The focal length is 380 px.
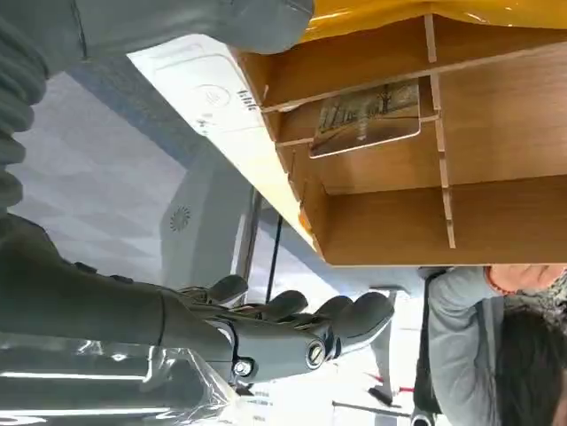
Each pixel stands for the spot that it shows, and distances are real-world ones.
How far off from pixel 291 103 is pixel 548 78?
14.9cm

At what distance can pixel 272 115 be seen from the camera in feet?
0.822

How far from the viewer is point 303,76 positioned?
234 mm

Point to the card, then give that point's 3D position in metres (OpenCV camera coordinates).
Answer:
(368, 116), at (0.046, -0.052, 0.208)

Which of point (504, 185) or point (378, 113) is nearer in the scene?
point (378, 113)

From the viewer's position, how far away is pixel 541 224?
0.263 m

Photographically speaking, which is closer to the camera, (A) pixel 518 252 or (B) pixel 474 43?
(B) pixel 474 43

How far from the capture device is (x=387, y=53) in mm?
212

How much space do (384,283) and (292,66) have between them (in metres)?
3.539

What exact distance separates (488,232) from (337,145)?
14.5cm

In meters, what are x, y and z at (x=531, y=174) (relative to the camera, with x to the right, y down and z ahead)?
(0.180, -0.028, 0.280)

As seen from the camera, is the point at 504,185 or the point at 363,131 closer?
the point at 363,131

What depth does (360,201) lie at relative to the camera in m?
0.333

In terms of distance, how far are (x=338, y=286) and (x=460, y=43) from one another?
3747 millimetres

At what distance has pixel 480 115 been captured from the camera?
0.250 m

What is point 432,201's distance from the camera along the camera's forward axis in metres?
0.306

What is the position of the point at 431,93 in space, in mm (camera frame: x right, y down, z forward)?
(81, -65, 210)

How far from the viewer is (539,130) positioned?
25.0cm
